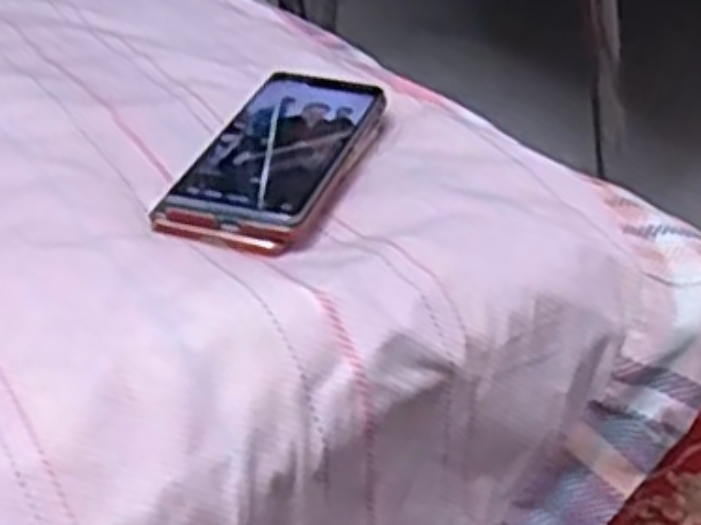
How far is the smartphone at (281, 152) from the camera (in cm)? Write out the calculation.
Edge pixels: (153, 227), (382, 90)
Actual size parallel to the image plane ≈ 14.5 cm
Size in pixels = √((382 − 153)² + (227 − 90)²) = 267 px
Focal length ≈ 1120 px
Distance = focal length × actual size / size in pixels = 1120 × 14.5 / 267 = 60.8 cm
